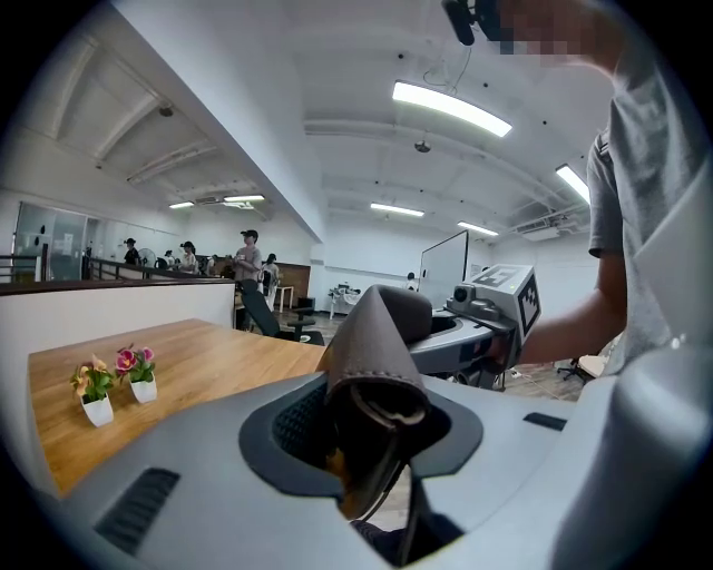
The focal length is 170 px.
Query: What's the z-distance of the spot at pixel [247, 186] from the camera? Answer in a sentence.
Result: The depth of the spot at pixel [247, 186] is 3.53 m.
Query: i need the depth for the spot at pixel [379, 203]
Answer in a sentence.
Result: From the viewpoint of this photo, the spot at pixel [379, 203] is 3.43 m away.
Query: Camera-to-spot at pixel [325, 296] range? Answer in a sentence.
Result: The photo places the spot at pixel [325, 296] at a depth of 4.73 m.
